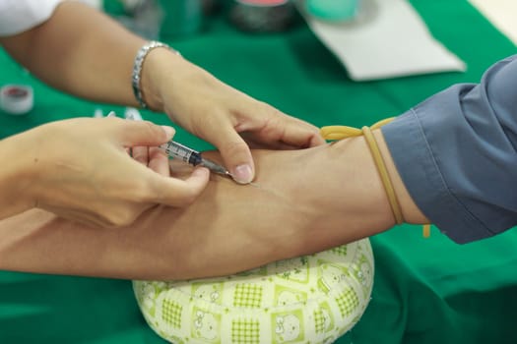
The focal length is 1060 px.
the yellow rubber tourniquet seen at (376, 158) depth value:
76.0 cm
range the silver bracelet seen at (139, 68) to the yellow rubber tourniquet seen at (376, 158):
22.7 cm
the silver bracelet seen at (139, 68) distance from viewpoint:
87.1 cm
